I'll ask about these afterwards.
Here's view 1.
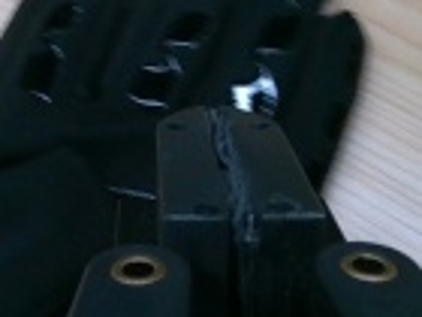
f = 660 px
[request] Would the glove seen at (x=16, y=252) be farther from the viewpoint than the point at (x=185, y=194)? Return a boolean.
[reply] true
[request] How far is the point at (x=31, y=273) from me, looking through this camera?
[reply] around 14.0 centimeters
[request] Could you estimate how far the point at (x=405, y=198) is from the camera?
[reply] around 16.7 centimeters
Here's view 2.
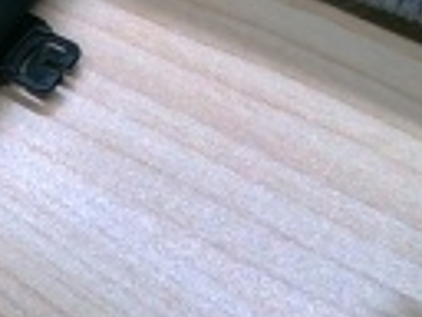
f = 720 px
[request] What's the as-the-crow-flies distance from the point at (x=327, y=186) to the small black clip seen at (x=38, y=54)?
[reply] around 5.0 centimeters
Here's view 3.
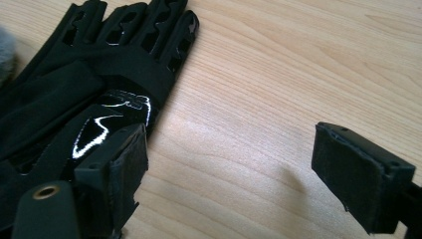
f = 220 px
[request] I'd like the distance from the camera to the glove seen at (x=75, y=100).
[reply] around 11.8 centimeters
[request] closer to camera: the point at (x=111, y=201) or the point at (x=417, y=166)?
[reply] the point at (x=111, y=201)
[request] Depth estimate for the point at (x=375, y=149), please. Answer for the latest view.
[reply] around 6.7 centimeters
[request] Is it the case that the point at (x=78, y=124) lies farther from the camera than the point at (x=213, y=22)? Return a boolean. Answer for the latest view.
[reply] false
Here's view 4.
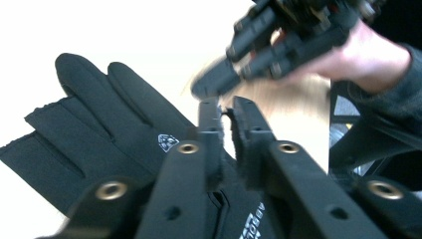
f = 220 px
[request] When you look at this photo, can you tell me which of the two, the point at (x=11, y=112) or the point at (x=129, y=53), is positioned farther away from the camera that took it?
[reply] the point at (x=129, y=53)
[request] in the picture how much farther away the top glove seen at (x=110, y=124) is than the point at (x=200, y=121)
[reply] around 6.9 centimeters
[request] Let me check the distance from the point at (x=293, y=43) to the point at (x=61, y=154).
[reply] around 18.2 centimeters
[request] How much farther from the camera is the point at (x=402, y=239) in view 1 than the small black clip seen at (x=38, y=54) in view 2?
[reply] 4.7 centimeters
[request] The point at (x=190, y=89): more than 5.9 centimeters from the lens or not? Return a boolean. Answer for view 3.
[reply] true
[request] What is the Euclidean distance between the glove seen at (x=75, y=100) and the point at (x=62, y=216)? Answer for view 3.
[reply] around 8.8 centimeters
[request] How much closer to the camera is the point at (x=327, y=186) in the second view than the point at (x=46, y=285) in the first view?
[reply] 2.4 centimeters
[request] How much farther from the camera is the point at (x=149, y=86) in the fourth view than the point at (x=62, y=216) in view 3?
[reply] 13.7 centimeters
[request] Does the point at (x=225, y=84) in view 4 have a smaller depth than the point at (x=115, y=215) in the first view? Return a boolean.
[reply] false
